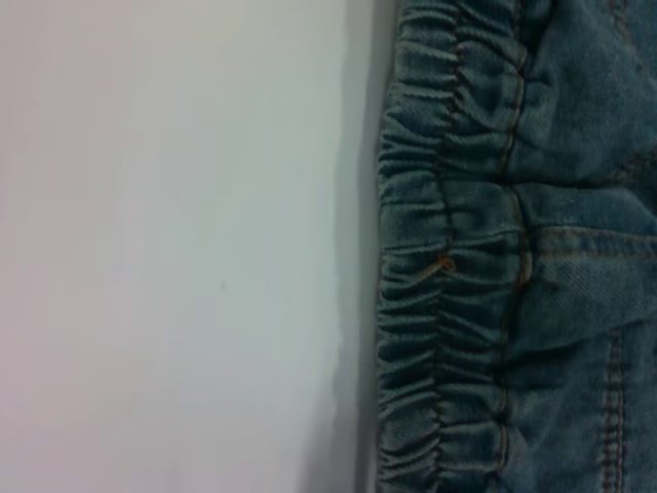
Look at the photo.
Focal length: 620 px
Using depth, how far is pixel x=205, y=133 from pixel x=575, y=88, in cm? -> 13.0
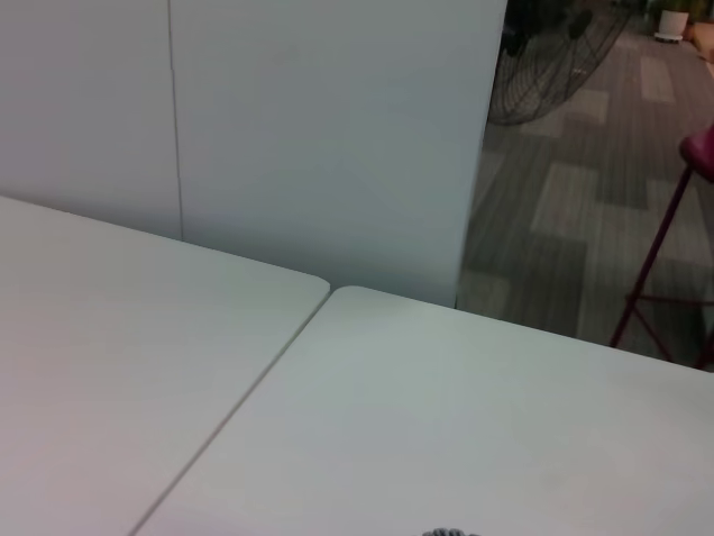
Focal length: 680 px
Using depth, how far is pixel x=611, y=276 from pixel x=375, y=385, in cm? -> 197.4
